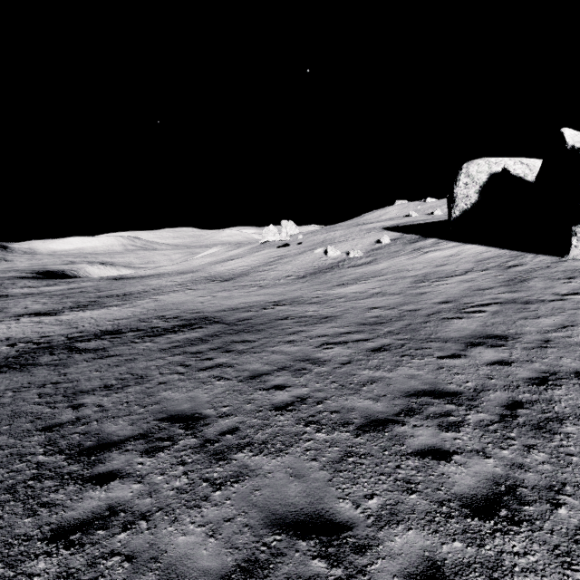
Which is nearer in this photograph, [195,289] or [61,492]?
[61,492]

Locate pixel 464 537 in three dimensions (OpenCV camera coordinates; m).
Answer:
(2.10, 2.99, 3.49)

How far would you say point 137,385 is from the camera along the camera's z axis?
30.5ft

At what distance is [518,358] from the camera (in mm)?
7656

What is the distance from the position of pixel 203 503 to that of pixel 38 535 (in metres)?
2.33

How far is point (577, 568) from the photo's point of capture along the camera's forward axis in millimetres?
3066

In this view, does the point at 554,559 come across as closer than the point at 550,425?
Yes

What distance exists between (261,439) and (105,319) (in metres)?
23.2

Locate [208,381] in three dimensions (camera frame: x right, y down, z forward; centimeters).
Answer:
(-250, 280, 893)

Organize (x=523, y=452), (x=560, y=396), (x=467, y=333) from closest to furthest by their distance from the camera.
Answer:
1. (x=523, y=452)
2. (x=560, y=396)
3. (x=467, y=333)

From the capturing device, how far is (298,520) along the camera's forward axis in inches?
156

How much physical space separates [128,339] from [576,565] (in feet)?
57.9

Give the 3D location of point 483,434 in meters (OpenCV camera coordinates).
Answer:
(3.45, 2.58, 5.17)

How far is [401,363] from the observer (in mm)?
8281

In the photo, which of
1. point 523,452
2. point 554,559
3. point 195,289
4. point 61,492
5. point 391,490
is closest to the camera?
point 554,559

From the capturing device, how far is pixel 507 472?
4.33 metres

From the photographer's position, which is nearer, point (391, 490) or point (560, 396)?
point (391, 490)

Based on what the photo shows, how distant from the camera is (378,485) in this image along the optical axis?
4.36 metres

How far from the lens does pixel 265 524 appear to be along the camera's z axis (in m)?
3.96

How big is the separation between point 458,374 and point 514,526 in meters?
4.05

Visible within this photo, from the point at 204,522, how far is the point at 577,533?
4664 mm

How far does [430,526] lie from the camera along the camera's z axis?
3.68 meters

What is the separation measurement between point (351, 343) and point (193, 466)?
6.60 m
